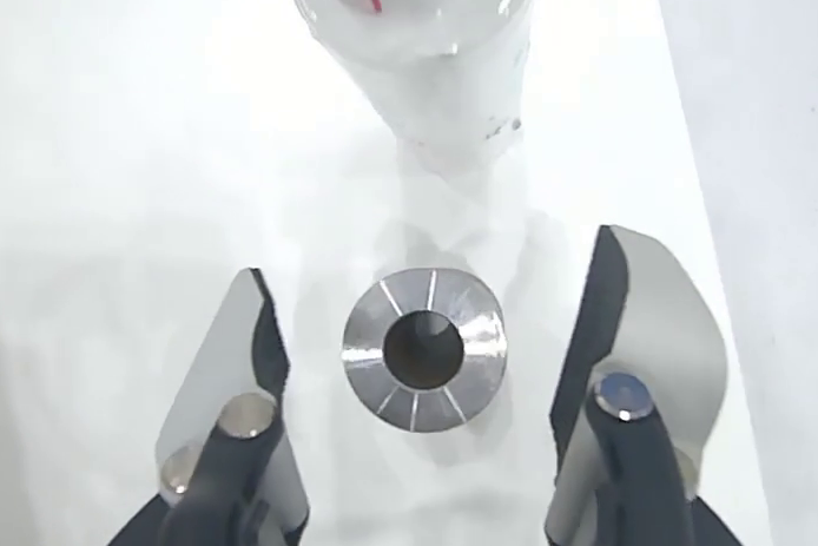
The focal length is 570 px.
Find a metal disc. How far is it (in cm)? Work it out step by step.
Position in the image: (422, 341)
Endpoints: (342, 350), (506, 350)
Span in pixels = 506 - 342 = 164 px
True span ≈ 3.7 cm
Distance = focal length · true span / span in pixels = 570 · 3.7 / 164 = 12.9 cm
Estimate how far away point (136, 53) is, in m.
0.192
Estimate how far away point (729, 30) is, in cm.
75.3
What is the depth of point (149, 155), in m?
0.193
